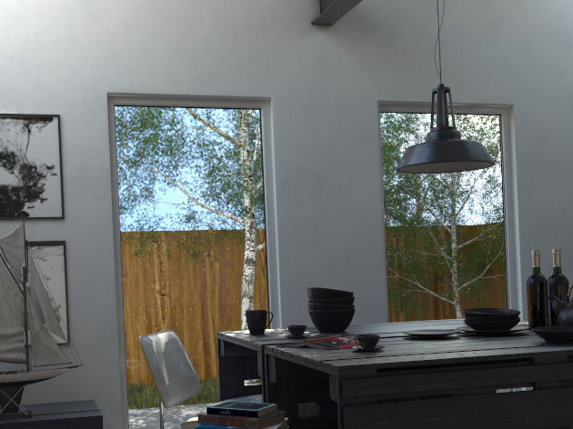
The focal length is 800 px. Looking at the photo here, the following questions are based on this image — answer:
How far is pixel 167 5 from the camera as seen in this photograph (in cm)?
469

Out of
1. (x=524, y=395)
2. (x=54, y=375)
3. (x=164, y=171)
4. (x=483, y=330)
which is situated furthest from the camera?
(x=164, y=171)

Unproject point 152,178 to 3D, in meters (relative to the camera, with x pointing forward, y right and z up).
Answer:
(4.68, -0.79, 0.21)

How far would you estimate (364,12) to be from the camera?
509 cm

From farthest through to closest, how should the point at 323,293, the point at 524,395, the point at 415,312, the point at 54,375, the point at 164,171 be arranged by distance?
the point at 415,312 > the point at 164,171 > the point at 54,375 > the point at 323,293 > the point at 524,395

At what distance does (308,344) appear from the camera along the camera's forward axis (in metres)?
2.98

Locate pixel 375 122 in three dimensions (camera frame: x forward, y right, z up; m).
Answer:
(5.06, 0.56, 0.57)

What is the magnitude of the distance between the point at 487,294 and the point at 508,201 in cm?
64

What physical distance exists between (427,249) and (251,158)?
130 centimetres

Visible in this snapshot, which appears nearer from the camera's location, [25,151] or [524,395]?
[524,395]

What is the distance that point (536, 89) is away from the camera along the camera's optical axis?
545 centimetres

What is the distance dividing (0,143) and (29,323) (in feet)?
3.51

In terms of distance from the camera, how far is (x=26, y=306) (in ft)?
12.6

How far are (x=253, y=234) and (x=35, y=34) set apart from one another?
167 centimetres

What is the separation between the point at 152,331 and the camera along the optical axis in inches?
181

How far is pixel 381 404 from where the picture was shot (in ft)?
7.90

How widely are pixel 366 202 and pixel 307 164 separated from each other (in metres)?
0.44

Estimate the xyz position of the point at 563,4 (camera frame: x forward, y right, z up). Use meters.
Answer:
(5.57, 1.87, 1.40)

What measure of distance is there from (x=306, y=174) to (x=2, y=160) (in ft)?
5.79

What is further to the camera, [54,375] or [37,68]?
[37,68]

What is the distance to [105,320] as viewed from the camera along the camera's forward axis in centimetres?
443

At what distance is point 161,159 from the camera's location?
4702 millimetres

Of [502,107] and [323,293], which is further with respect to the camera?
[502,107]
